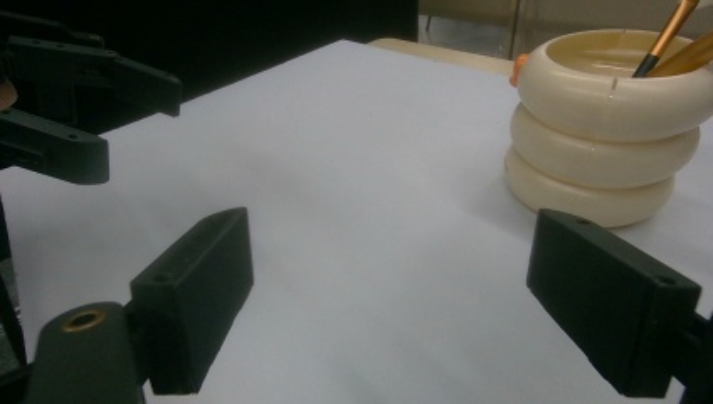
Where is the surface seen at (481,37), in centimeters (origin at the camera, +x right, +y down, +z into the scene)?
(75.3, -98.4, 218.4)

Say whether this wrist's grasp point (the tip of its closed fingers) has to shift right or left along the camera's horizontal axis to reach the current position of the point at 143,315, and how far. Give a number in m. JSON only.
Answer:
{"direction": "left", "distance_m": 0.046}

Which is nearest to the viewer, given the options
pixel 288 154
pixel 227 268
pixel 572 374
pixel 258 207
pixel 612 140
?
pixel 227 268

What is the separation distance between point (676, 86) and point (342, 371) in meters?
0.216

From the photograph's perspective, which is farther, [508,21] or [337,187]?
[508,21]

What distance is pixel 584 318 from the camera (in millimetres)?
79

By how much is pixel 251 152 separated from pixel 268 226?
117mm

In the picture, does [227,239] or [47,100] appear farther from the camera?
[47,100]

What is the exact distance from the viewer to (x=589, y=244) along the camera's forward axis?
0.077m

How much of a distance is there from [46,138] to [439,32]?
2.643 m

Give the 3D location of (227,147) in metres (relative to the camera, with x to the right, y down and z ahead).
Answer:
(-0.134, -0.057, 0.380)

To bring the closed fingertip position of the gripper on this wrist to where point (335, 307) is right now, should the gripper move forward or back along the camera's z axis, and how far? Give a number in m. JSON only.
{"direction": "forward", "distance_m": 0.105}

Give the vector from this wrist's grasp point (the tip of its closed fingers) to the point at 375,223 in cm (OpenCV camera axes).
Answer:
(0.5, 0.9, 15.6)

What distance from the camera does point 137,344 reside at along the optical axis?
0.201ft

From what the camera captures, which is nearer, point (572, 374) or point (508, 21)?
point (572, 374)

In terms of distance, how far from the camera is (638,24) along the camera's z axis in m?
1.256

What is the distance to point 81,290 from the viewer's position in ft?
0.828

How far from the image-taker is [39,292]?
0.256 meters

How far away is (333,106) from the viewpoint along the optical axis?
0.425m

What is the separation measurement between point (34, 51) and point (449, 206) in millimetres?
267

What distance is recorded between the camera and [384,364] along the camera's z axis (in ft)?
0.616

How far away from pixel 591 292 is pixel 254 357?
174mm

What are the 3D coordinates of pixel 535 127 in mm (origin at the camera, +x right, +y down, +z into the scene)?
(110, -46, 224)

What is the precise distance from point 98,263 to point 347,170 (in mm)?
206

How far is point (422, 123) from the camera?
14.62 inches

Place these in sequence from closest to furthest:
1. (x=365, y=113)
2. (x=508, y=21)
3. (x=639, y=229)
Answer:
(x=639, y=229), (x=365, y=113), (x=508, y=21)

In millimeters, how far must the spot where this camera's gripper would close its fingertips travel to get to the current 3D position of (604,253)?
57
